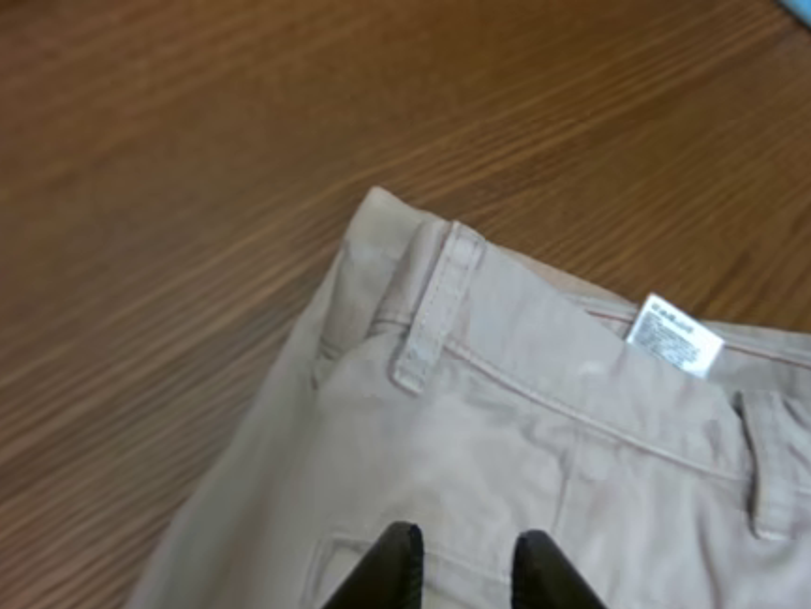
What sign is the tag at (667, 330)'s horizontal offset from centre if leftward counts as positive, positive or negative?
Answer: negative
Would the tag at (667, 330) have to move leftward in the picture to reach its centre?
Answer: yes
